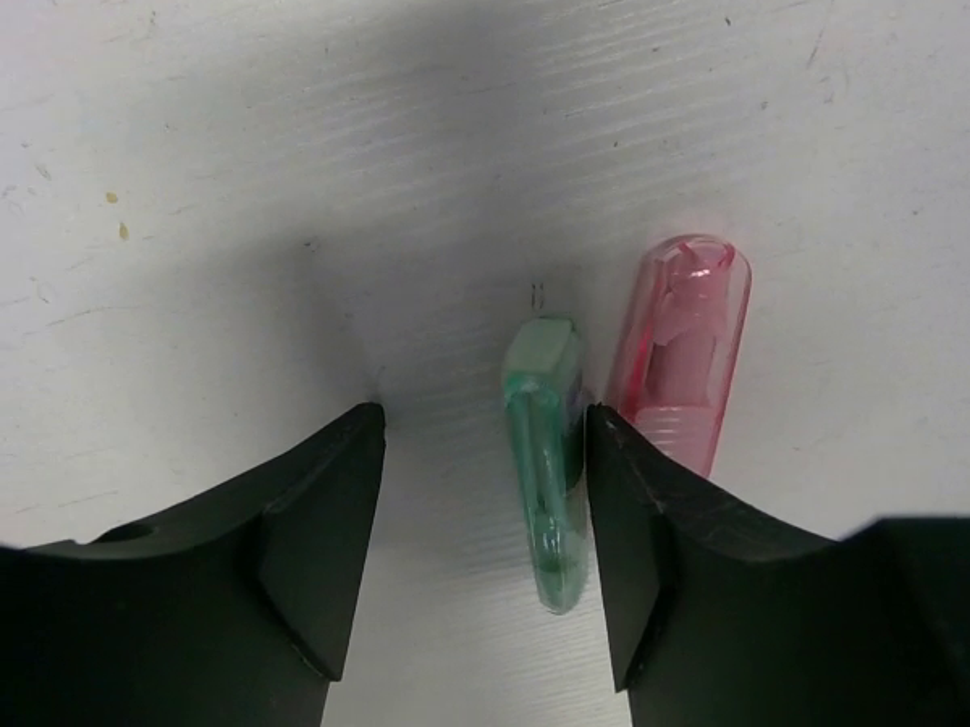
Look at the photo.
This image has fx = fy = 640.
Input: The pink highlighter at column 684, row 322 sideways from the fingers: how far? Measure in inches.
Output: right by 1.7 inches
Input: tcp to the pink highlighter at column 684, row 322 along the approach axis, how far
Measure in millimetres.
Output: 7 millimetres
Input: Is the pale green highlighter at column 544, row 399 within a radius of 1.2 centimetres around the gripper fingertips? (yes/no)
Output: no
